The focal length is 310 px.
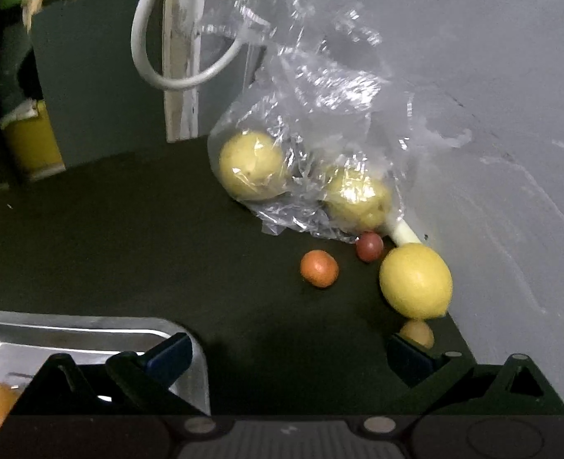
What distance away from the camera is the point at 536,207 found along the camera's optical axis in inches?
6.03

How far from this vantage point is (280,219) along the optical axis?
26.1 cm

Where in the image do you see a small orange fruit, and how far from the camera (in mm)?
(319, 267), 219 mm

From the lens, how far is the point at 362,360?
202mm

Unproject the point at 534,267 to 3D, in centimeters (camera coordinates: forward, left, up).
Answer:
(16.0, -17.7, -2.1)

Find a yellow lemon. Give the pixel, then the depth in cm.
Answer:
(415,281), 20.0 cm

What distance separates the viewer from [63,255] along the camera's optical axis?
20.7 centimetres

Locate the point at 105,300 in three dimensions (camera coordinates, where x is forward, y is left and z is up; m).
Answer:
(0.194, 0.130, -0.049)

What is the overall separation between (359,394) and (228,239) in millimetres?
156

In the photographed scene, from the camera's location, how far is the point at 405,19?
0.20m

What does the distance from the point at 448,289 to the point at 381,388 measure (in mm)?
88

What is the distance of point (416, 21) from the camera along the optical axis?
196 millimetres

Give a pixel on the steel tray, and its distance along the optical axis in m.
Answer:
(80, 327), 0.164 m

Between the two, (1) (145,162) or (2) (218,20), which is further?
(1) (145,162)

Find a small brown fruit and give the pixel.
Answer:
(417, 333)

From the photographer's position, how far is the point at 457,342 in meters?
0.22

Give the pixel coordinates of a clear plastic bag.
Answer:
(320,99)

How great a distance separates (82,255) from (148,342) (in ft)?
0.33

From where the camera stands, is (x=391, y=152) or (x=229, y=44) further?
(x=229, y=44)

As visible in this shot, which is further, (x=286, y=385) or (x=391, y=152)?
(x=391, y=152)

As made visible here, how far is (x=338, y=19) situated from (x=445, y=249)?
21.4 centimetres

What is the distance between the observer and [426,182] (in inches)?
9.51
